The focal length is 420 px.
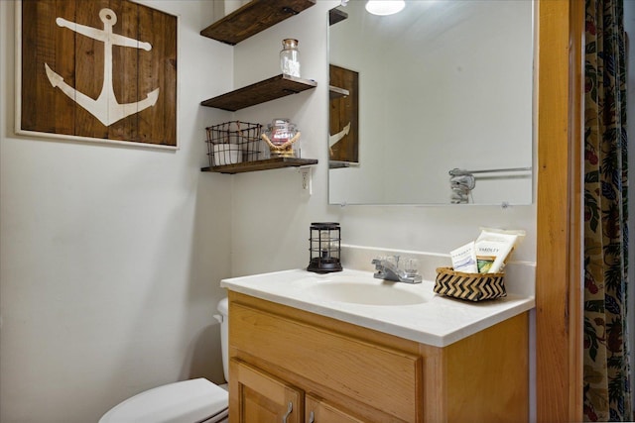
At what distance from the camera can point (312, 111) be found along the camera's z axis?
1804 mm

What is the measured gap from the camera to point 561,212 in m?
1.12

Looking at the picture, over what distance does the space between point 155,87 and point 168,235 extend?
2.25 feet

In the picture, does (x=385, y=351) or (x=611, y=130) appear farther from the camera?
(x=611, y=130)

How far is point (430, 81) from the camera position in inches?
57.8

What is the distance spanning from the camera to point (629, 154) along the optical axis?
6.20 feet

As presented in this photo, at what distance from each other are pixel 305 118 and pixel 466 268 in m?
0.98

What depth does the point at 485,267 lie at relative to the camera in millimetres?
1165

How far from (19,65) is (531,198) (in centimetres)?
184

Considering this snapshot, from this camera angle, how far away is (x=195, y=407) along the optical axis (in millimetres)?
1591

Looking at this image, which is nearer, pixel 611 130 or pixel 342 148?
pixel 611 130

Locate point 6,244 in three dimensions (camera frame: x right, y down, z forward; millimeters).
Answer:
(-1171, 123, 1598)

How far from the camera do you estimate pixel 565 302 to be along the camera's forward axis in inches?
43.4

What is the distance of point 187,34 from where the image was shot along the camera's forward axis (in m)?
2.06

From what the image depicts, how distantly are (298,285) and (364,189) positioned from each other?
48cm

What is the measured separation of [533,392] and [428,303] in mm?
404

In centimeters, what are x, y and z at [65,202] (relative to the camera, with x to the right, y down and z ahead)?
(-102, -4, 172)

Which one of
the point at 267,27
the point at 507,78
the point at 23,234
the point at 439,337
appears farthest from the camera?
the point at 267,27

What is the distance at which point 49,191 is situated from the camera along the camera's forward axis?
1684mm

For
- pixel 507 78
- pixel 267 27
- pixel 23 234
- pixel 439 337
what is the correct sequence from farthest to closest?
pixel 267 27, pixel 23 234, pixel 507 78, pixel 439 337

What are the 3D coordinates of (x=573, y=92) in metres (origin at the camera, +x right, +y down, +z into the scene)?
(0.69, -0.32, 1.13)

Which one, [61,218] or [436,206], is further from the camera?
[61,218]

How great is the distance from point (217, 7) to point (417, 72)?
1.22 meters
